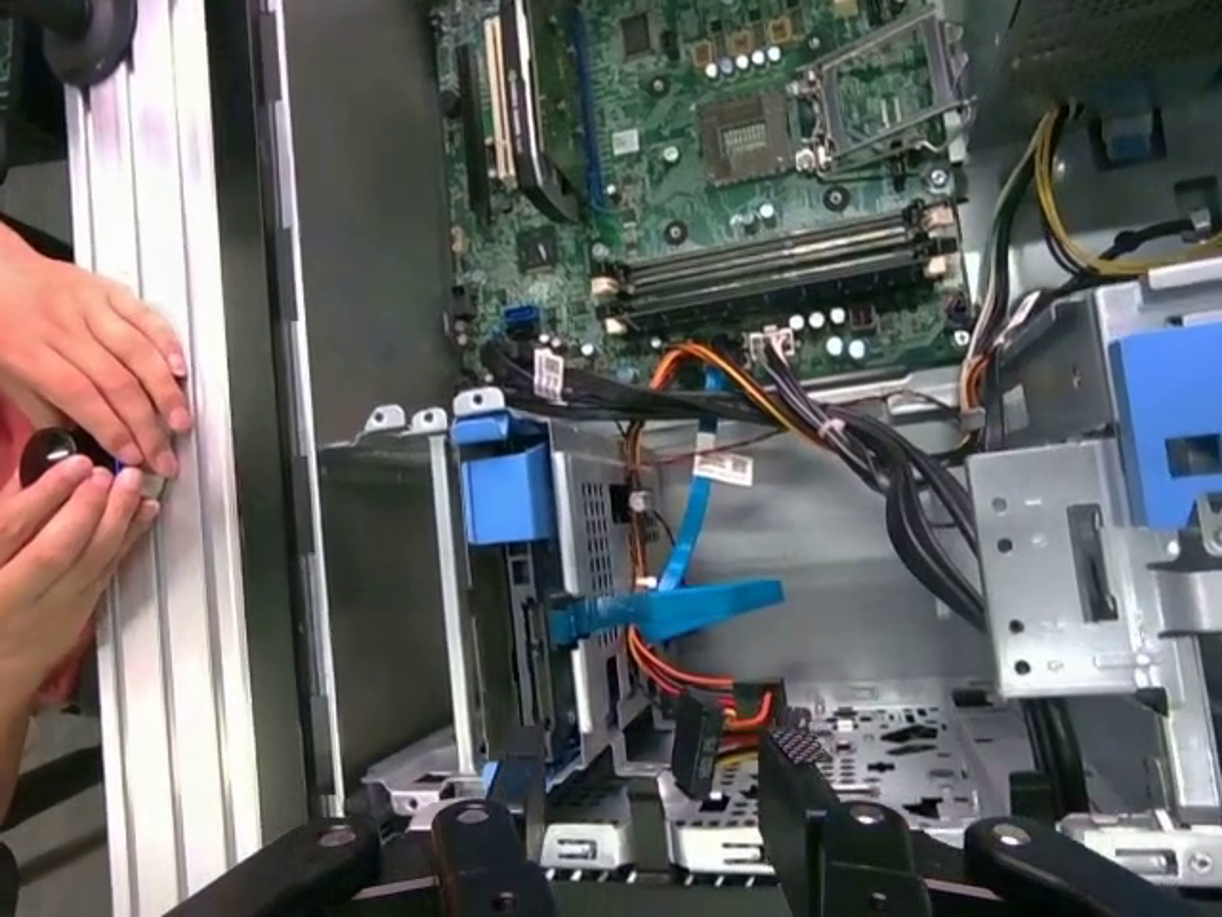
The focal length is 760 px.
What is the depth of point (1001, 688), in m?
0.187
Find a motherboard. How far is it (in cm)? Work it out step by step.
Location: (722, 172)
Edges: (449, 193), (955, 182)
Size in pixels = sqrt((955 - 449)^2 + (193 - 182)^2) = 506 px
Actual size: about 25.0 cm
Distance = focal length * actual size / size in pixels = 760 * 25.0 / 506 = 37.5 cm
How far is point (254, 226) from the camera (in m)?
0.247
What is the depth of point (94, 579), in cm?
44.4
